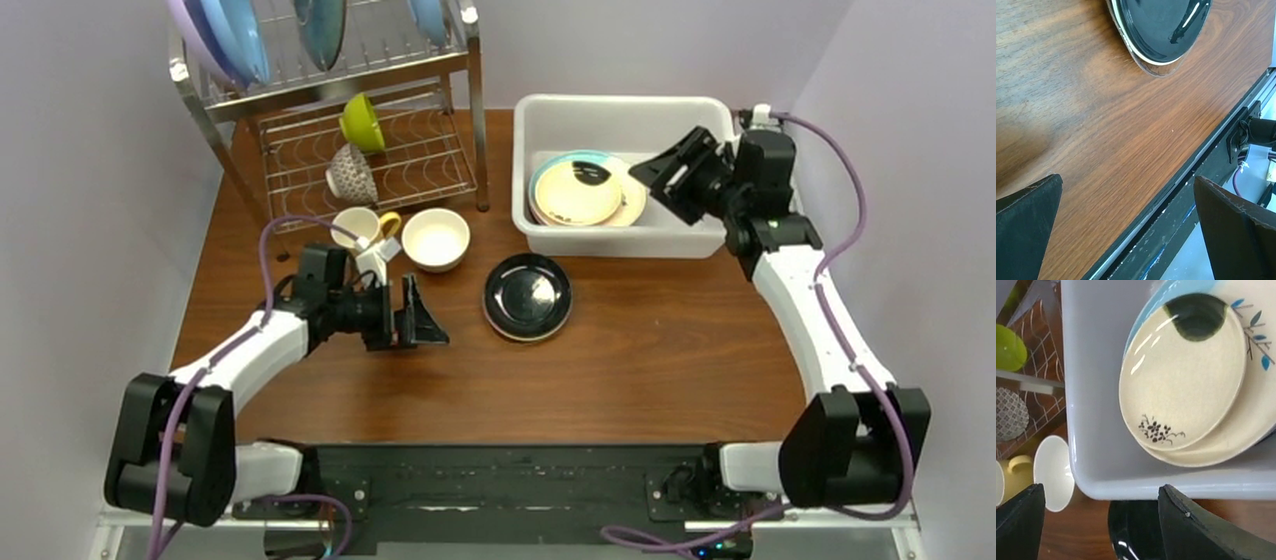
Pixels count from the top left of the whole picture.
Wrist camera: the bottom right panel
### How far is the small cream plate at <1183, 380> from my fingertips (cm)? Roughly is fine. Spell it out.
twenty-one centimetres

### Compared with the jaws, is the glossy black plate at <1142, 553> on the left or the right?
right

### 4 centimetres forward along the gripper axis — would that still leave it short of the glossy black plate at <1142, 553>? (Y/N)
Y

